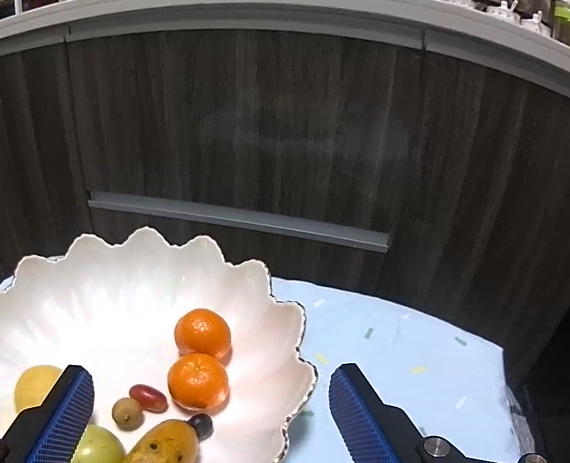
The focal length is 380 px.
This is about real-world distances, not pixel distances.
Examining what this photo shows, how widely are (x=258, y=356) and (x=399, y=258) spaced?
0.427 metres

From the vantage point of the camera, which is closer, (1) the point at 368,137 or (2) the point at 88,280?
(2) the point at 88,280

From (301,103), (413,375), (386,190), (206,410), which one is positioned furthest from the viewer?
(386,190)

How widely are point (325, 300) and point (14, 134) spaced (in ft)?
2.343

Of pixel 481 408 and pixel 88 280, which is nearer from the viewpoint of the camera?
pixel 481 408

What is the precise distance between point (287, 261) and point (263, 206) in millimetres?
112

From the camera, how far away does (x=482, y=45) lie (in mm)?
455

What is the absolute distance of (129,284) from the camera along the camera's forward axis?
13.37 inches

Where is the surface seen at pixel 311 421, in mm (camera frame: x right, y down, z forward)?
(25, 145, 271)

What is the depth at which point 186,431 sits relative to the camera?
206 mm

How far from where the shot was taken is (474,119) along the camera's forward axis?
1.678ft

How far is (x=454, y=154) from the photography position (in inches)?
21.44

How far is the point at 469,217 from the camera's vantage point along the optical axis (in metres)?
0.586

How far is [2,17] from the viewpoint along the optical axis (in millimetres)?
854

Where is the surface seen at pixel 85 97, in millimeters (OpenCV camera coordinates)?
(-343, -251, 587)

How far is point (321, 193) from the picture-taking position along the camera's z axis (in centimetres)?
61.9

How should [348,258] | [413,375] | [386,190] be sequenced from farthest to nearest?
1. [348,258]
2. [386,190]
3. [413,375]

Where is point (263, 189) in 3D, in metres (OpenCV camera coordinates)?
(-0.034, -0.070, 0.633)

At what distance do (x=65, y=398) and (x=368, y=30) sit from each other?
1.799 ft

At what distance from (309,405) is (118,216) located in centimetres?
57.3

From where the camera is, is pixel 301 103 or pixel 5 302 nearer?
pixel 5 302

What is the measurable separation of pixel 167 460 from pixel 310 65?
0.514m

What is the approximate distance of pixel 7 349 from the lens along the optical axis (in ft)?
0.815
